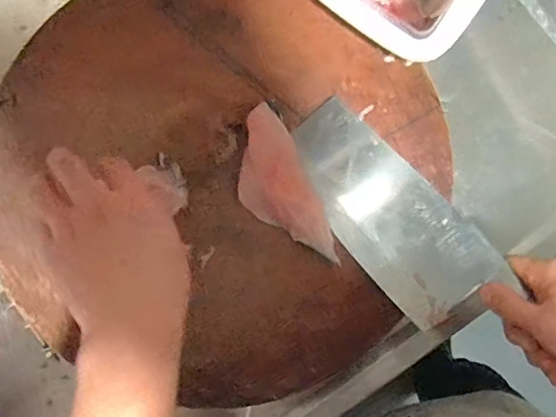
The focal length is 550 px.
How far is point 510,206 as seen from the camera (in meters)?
0.598

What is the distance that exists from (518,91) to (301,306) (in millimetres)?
364

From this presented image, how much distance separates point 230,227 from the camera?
0.485m

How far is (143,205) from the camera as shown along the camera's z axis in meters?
0.355

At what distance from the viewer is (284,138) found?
1.585 feet

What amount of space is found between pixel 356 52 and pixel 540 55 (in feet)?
0.828

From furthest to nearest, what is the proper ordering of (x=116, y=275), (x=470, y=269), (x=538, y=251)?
(x=538, y=251) > (x=470, y=269) > (x=116, y=275)

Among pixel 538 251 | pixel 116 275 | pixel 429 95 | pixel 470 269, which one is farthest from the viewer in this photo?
pixel 538 251

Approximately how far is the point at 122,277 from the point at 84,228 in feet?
0.140

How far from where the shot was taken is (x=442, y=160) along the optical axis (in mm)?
500

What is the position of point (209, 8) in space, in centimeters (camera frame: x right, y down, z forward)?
(-6.6, -19.2, 52.9)

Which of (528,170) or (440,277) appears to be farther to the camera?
(528,170)

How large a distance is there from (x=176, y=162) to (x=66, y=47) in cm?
15.4

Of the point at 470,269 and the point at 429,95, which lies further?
the point at 429,95

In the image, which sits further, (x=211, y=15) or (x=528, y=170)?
(x=528, y=170)

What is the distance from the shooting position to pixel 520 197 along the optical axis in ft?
1.968

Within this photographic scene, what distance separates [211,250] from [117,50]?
0.212 meters

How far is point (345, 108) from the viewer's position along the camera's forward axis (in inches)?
19.90

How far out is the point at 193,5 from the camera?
0.529 m

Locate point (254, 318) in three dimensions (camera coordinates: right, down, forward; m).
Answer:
(-0.020, 0.094, 0.470)

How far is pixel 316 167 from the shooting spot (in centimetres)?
49.2

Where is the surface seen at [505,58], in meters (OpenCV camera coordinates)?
(0.260, -0.171, 0.625)

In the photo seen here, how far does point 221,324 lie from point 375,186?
0.587 feet
